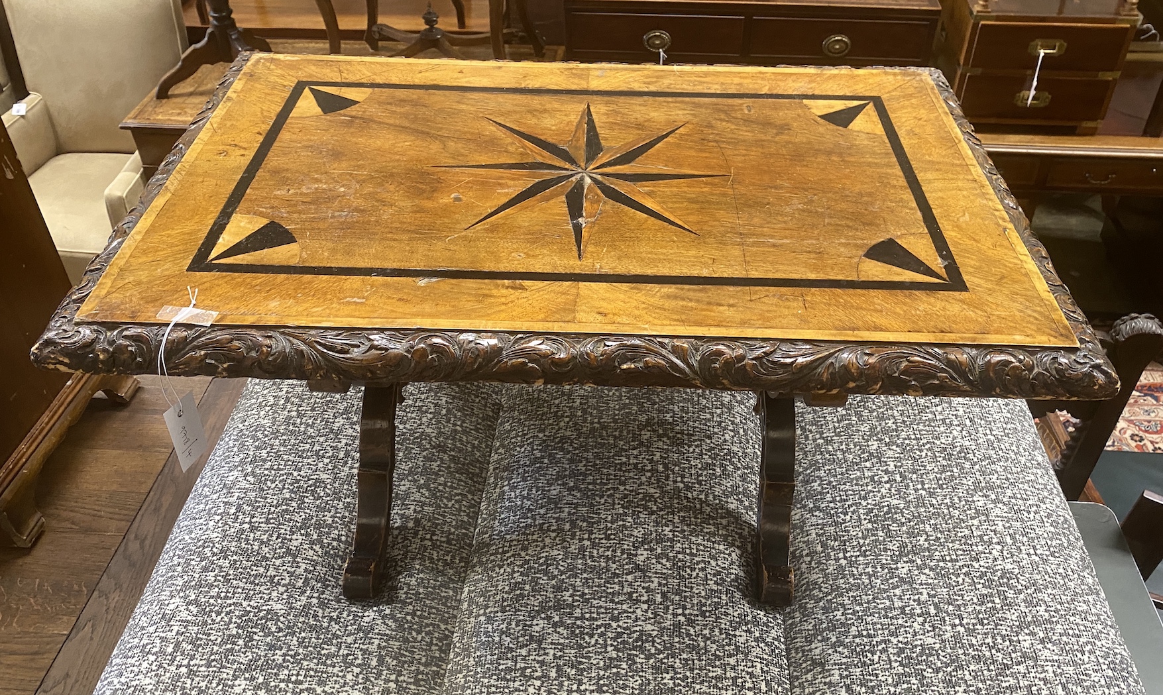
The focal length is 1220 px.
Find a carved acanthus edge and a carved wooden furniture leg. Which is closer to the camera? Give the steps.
Carved acanthus edge: pixel (578, 348), depth ≈ 92.5 cm
Carved wooden furniture leg: pixel (374, 491), depth ≈ 114.1 cm
Comparison: 92.5 < 114.1
Answer: carved acanthus edge
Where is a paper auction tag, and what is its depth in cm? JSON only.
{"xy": [186, 431], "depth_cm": 104.5}
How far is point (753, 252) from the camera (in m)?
1.012
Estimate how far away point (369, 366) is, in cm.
92.8
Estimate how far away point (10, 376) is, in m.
1.410
